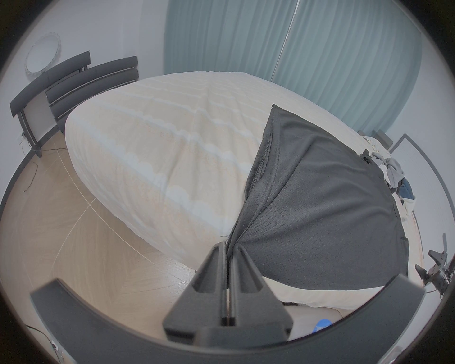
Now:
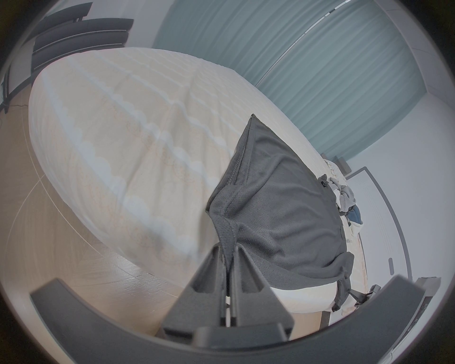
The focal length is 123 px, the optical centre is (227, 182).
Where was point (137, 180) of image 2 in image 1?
[176, 173]
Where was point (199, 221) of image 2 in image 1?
[236, 202]
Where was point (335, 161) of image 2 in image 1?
[374, 136]
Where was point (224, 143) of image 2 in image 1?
[250, 133]
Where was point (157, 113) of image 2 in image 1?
[185, 121]
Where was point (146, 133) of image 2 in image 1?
[178, 137]
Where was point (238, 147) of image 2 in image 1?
[265, 134]
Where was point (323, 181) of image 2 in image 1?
[365, 157]
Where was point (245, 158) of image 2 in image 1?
[274, 142]
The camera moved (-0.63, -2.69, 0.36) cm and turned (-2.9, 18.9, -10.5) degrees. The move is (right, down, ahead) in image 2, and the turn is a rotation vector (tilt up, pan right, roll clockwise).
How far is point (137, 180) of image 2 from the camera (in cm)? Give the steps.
In image 1: (176, 173)
Lens distortion: too large to triangulate
Depth by eye ≈ 9.8 cm
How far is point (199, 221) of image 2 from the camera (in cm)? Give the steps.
In image 1: (236, 202)
Lens distortion: small
Without the rotation = (236, 202) rotated by (2.9, -18.9, 10.5) degrees = (192, 194)
Parallax in y = 194 - 221 = -27 px
Pixels from centre = 194 - 182 = 12 px
Depth = (focal length * move down - pixels from centre * move ahead) / parallax = (123 * (-2.69) - 12 * 0.36) / (-27) = (-330.87 - 4.32) / (-27) = -335.19 / (-27) = 12.4 cm
